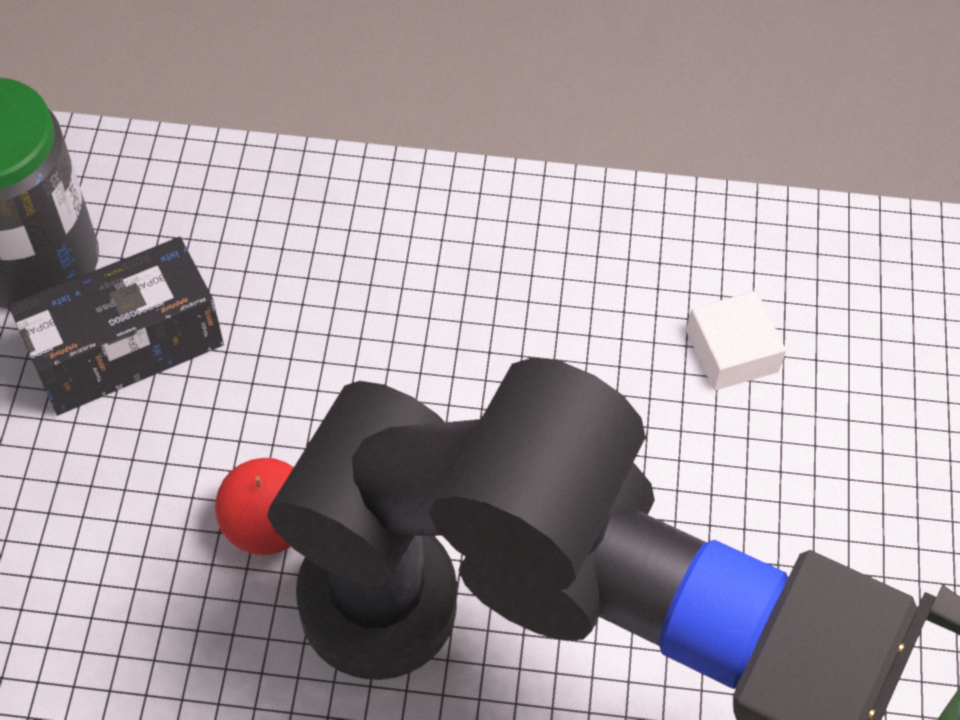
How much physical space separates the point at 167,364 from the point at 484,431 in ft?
1.32

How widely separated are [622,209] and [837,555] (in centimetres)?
29.4

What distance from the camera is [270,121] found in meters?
2.25

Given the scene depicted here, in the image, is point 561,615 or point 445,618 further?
point 445,618

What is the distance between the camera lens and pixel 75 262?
107.5 centimetres

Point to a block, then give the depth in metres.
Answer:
(735,340), 1.057 metres

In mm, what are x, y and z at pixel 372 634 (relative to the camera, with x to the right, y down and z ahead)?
(-63, 161, 943)

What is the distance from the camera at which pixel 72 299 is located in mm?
1032

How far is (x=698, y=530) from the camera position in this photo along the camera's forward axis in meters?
1.02

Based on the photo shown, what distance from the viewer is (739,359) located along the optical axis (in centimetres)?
104.9

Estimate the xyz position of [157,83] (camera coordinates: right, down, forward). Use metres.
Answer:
(-0.458, -0.393, 2.288)

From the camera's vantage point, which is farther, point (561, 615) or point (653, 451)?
point (653, 451)

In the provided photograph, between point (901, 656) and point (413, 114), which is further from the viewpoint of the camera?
point (413, 114)

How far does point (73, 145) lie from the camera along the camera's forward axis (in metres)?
1.17

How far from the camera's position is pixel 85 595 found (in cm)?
99.0

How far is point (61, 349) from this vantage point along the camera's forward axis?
1.01 m

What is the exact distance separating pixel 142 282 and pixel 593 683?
1.257 feet

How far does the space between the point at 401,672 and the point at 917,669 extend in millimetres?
312
